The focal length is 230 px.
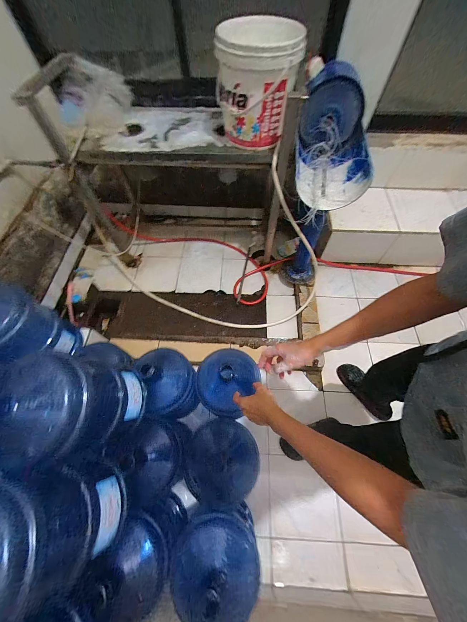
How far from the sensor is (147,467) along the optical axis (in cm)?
73.4

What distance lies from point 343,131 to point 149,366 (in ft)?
4.508

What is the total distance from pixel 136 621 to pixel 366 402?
111.8 cm

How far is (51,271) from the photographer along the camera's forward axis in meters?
1.391

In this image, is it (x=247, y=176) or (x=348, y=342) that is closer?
(x=348, y=342)

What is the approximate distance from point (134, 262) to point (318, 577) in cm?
185.8

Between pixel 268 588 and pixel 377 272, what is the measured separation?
1703 millimetres

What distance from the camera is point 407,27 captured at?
960 mm

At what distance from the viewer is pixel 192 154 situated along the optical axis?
0.998 m

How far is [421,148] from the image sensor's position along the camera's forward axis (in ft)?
4.648

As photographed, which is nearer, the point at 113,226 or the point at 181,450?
the point at 181,450

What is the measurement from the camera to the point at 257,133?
0.927 m

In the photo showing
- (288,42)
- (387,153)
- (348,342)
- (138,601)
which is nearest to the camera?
(348,342)

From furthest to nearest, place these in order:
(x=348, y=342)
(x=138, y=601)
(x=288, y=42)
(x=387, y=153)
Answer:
(x=387, y=153) → (x=288, y=42) → (x=138, y=601) → (x=348, y=342)

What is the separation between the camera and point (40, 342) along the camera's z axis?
2.919ft

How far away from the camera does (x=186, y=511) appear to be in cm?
73.5

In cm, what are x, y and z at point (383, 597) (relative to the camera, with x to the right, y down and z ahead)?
(53.6, 102.8, 82.4)

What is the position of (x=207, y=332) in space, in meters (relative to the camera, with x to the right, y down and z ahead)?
(-0.154, 0.129, 1.351)

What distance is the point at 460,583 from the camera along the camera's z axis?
7.89 inches

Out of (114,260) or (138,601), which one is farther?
(114,260)

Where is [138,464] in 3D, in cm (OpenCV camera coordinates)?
(-29.9, 48.5, 72.4)

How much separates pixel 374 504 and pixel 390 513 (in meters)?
0.018

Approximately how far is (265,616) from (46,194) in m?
2.156
